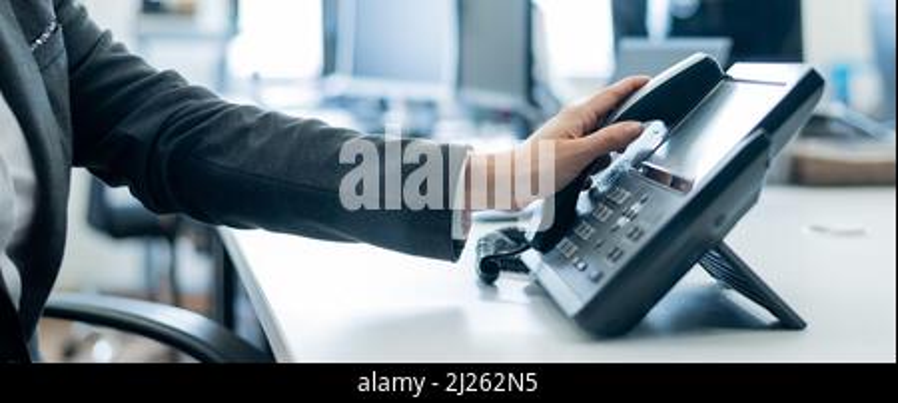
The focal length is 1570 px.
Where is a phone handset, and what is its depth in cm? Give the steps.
Position in the image: (635, 108)
Endpoints: (529, 242), (711, 58)
Span in the image = sqrt((711 - 529)**2 + (242 - 58)**2) = 259 px
Actual span ~ 20.0 cm
Distance from the camera = focal length * actual span / span in the image = 1570 * 20.0 / 259 = 121.2 cm
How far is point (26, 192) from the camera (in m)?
1.302
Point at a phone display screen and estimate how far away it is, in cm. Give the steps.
Position in the image: (711, 132)
Endpoints: (651, 178), (779, 84)
Span in the image = sqrt((779 - 651)**2 + (178 - 84)**2) = 159 px
Actual span ~ 11.5 cm
Distance from the camera = focal length * actual span / span in the image = 1570 * 11.5 / 159 = 113.6 cm
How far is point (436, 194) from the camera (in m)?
1.239
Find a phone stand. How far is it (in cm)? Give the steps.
Position in the image: (749, 284)
Endpoints: (709, 252), (803, 328)
Span in the image = sqrt((803 - 709)**2 + (328 - 252)**2) = 121 px
Actual span ~ 9.0 cm
Distance from the camera = focal length * actual span / span in the image = 1570 * 9.0 / 121 = 116.8 cm
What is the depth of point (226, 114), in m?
1.371
